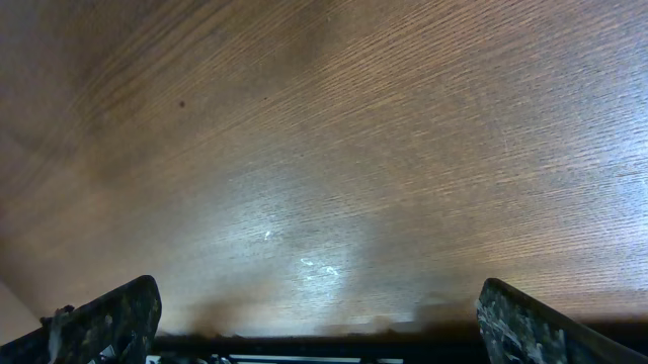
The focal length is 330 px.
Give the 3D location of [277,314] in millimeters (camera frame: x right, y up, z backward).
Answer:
(-51, -157, -382)

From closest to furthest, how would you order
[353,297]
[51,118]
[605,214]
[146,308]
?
[146,308] < [605,214] < [353,297] < [51,118]

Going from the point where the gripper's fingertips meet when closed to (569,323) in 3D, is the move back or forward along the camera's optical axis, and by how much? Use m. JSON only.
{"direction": "back", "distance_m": 0.028}

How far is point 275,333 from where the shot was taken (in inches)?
15.85

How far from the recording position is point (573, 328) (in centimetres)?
6.5

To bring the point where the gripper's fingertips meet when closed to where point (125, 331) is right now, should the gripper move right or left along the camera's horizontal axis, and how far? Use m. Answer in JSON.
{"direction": "left", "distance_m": 0.047}

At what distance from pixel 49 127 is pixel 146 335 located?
435 millimetres

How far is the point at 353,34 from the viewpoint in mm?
206

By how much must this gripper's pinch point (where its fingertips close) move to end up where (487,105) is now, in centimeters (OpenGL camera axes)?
(9.8, 7.9, -9.9)

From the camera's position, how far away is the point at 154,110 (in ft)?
1.015

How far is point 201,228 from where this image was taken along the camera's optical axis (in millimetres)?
364

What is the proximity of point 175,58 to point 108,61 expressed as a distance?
8.5cm

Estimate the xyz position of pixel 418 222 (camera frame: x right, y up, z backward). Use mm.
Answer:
(74, -32, -249)

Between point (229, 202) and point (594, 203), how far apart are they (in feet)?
0.939

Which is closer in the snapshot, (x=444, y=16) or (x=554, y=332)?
(x=554, y=332)

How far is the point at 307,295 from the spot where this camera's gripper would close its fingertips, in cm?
26.4

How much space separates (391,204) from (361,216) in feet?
0.093

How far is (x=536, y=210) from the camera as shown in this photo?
0.210 metres

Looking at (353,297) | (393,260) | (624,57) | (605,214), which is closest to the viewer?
(624,57)

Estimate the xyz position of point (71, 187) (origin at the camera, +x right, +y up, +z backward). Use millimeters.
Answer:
(-341, -10, -444)

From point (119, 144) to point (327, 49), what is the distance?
0.874 feet

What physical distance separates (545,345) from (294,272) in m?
0.284

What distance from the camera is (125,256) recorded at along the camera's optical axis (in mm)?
473

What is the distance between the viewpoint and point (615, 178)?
184 millimetres

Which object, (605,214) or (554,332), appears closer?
(554,332)

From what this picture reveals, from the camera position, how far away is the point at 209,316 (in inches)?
17.80

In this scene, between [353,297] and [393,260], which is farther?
[353,297]
